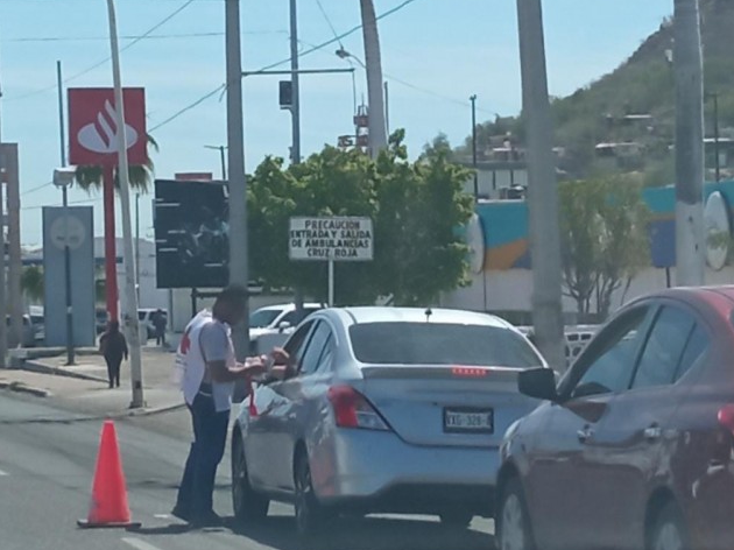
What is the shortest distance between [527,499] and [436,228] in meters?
35.8

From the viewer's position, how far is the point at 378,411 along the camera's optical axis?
12.0m

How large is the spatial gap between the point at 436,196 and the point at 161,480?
27.8m

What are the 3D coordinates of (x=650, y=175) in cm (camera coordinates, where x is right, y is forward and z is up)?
(985, 6354, 346)

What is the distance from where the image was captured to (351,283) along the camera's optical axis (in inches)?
1687

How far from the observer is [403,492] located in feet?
39.1

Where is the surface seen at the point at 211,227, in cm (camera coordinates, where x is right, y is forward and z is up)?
(-362, 4241, 110)

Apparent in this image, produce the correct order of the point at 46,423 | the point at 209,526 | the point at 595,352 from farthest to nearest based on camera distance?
the point at 46,423, the point at 209,526, the point at 595,352

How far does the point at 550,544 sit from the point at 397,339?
3.49 metres

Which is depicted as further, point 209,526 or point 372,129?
point 372,129

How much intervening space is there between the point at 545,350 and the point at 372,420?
23.4 feet

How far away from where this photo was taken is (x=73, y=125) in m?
50.9

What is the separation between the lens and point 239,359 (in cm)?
2988

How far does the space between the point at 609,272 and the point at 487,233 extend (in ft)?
25.5

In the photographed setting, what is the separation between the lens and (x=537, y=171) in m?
18.7

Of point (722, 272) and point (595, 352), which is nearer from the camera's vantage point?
point (595, 352)

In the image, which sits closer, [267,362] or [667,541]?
[667,541]

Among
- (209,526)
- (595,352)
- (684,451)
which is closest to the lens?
(684,451)

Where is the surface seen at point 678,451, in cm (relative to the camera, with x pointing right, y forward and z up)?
(134, 787, -76)

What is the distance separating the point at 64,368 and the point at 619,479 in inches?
1790

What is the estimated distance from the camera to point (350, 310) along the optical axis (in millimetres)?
13398

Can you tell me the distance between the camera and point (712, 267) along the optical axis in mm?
43937

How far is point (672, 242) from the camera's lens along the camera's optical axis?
47.7 metres
